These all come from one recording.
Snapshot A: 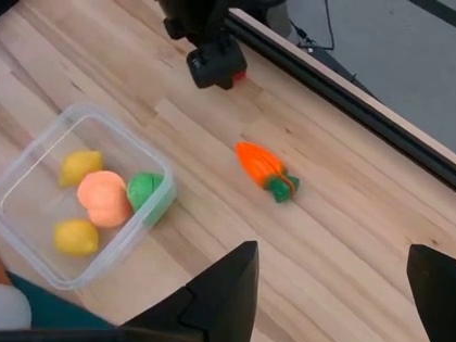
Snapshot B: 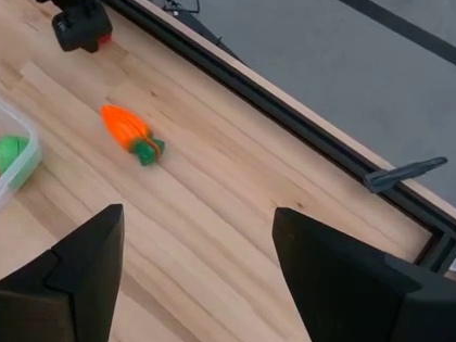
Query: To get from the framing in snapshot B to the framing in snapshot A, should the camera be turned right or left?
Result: Left.
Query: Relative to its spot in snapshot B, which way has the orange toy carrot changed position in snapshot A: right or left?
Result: Right.
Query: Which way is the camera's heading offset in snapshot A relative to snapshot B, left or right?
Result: Left.
